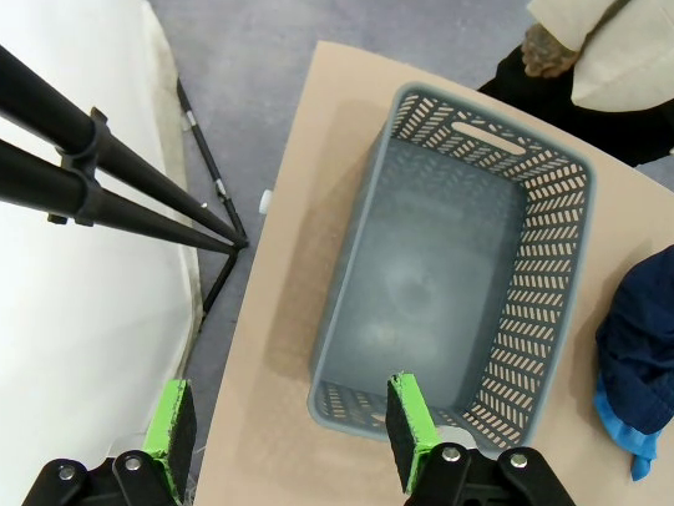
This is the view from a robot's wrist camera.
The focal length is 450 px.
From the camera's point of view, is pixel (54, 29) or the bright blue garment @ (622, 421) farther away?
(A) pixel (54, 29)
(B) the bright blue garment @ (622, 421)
(A) pixel (54, 29)
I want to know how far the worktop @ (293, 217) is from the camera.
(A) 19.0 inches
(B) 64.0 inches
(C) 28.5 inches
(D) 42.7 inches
(A) 19.0 inches
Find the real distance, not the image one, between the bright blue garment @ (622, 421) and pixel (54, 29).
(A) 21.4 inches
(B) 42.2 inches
(B) 42.2 inches
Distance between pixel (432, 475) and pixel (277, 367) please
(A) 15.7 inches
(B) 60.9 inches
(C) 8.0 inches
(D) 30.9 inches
(A) 15.7 inches
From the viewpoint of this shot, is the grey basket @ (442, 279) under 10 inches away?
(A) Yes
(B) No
(B) No
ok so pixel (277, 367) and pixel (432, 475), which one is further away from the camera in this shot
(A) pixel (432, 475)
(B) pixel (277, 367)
(B) pixel (277, 367)
